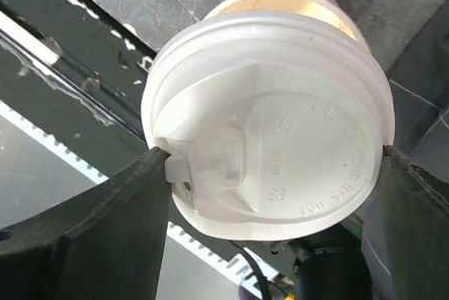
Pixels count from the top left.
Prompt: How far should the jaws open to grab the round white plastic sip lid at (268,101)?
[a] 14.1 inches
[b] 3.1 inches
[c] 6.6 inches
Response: [b]

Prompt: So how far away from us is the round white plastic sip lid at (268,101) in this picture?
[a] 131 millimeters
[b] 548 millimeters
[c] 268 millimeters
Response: [a]

